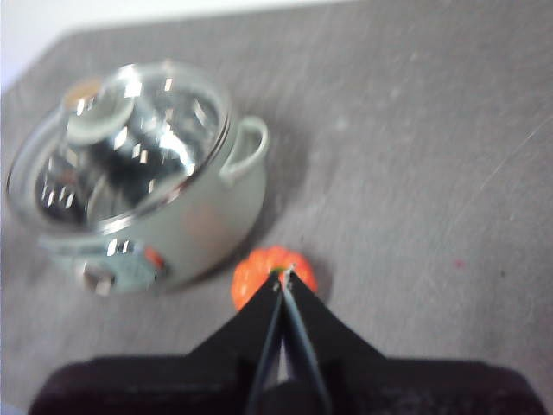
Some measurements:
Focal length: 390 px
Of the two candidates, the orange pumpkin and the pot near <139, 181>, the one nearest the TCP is the orange pumpkin.
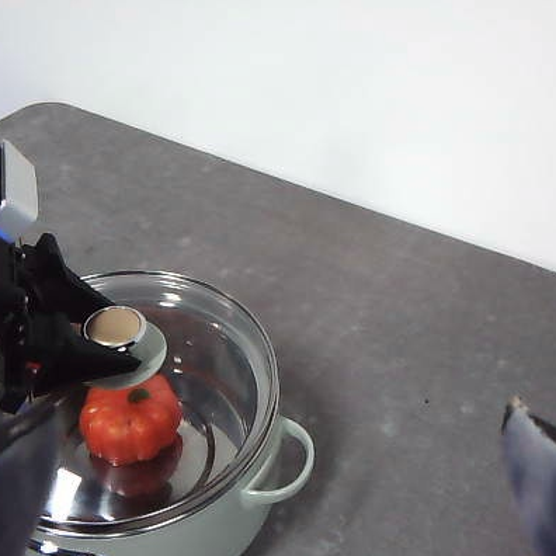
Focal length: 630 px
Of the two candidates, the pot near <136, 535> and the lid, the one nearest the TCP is the pot.
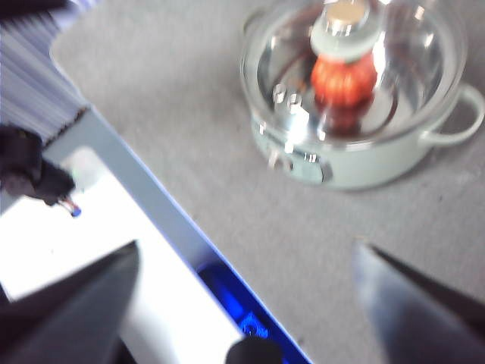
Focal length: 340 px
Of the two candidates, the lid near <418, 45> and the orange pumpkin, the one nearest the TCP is the orange pumpkin.
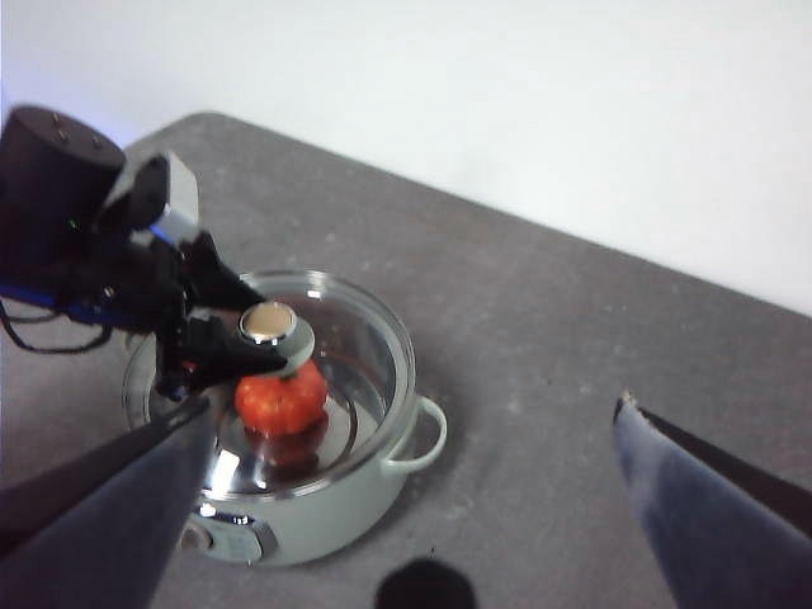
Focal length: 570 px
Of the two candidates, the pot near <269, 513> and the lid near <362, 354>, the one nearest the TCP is the pot.
